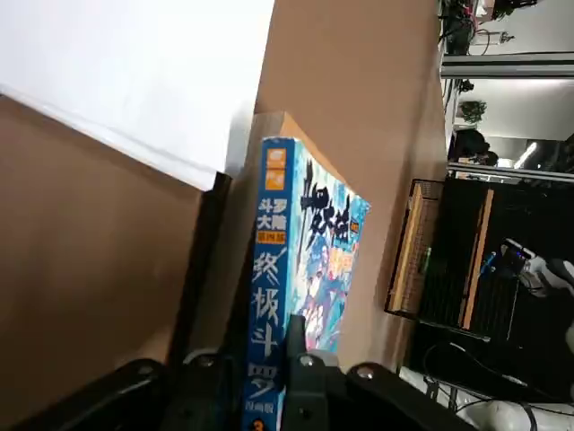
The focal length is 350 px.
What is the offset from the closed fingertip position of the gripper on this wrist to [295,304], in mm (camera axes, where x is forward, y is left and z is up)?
(1, -11, 13)

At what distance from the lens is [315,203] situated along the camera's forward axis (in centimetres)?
16.4

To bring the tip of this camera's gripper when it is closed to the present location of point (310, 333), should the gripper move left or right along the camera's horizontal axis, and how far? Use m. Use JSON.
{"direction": "right", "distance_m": 0.020}

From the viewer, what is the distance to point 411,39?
0.503 meters

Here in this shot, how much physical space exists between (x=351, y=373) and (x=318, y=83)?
0.668 feet

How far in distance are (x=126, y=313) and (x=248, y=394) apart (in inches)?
2.15

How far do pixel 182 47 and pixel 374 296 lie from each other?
536 mm

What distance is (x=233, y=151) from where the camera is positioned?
6.55 inches

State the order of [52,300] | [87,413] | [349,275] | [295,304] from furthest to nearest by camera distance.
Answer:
[349,275]
[295,304]
[52,300]
[87,413]

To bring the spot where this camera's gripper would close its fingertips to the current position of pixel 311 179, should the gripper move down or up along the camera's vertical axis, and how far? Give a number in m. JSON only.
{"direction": "up", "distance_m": 0.069}

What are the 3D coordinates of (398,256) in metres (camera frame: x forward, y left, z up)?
(0.750, -0.237, -0.077)

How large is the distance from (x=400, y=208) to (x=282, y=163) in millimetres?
591

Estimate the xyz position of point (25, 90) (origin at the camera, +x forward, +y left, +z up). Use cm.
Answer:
(8.8, 6.7, 3.3)

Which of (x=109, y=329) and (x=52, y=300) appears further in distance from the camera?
(x=109, y=329)

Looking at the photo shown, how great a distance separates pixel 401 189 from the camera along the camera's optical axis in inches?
25.52

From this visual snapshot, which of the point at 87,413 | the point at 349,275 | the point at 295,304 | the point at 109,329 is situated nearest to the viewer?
the point at 87,413

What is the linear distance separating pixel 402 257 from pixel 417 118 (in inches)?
11.35

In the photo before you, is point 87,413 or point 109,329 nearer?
point 87,413

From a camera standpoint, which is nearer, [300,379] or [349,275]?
[300,379]

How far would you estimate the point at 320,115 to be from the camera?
0.260 m

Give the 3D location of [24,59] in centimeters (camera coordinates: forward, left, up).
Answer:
(8.7, 6.6, 4.0)

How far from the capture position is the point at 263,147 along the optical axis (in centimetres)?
13.2

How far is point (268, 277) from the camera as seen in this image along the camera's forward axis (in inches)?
5.03

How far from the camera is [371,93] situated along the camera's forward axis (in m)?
0.371

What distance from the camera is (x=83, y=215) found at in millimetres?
109

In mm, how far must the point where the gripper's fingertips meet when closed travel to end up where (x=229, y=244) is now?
46
